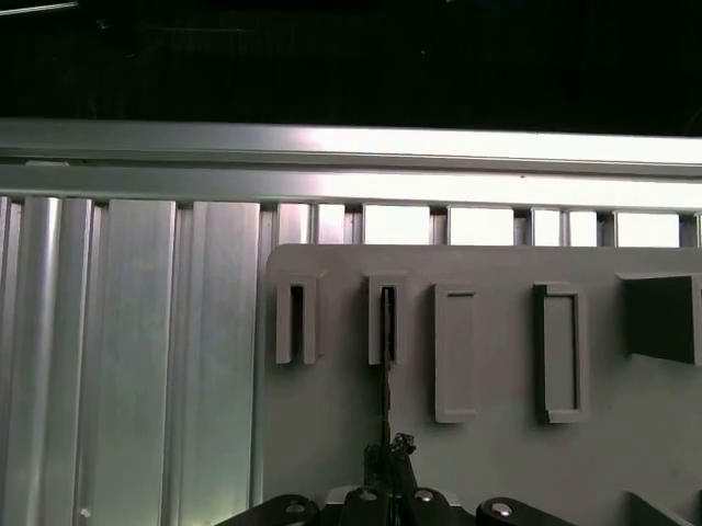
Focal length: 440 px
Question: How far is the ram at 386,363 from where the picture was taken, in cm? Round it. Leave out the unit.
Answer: 17

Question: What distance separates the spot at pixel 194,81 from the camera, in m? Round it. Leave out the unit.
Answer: 1.00

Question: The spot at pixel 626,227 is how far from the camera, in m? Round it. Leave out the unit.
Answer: 0.20

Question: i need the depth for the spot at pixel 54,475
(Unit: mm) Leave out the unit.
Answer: 193

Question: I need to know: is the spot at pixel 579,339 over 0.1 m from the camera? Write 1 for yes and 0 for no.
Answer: 1

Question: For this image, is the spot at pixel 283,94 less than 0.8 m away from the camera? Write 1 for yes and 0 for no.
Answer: 0

